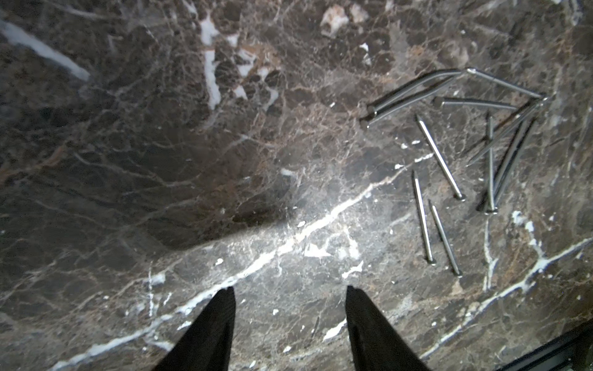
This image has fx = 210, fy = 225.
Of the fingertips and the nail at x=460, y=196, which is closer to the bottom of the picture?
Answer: the fingertips
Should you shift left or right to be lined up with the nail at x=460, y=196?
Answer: right
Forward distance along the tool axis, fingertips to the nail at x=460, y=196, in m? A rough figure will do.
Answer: 0.07 m
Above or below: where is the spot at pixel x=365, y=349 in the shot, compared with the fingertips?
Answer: below
